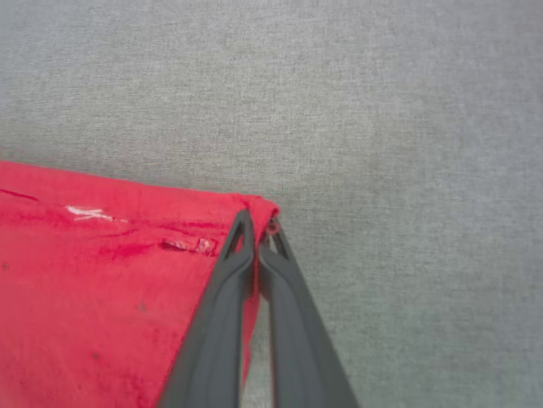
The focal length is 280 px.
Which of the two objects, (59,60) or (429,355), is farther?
(59,60)

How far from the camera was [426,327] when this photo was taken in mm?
136

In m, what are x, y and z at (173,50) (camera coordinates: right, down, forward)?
(-0.064, -0.101, 0.174)

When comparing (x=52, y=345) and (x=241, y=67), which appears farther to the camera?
(x=241, y=67)

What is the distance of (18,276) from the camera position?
0.473 feet

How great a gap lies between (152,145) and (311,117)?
0.094 meters

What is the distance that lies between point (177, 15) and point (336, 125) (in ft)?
0.445

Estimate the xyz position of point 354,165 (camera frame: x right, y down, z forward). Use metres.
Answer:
(0.044, -0.021, 0.150)

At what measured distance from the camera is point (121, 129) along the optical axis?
6.39 inches

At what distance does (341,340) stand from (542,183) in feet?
0.429

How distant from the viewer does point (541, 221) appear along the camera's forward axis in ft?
0.466

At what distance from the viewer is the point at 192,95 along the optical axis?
16.4cm

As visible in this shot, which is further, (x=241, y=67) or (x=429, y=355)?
(x=241, y=67)

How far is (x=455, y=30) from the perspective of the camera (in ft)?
0.541

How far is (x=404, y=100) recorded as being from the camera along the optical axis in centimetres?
15.6

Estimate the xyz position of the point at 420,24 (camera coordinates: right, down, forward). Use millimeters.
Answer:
(90, -108, 167)

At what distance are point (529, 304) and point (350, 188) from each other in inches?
3.99

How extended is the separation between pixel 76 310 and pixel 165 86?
0.446ft

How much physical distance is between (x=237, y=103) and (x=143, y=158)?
65 millimetres

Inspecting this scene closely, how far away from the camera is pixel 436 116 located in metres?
0.153

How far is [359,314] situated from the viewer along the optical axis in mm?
138
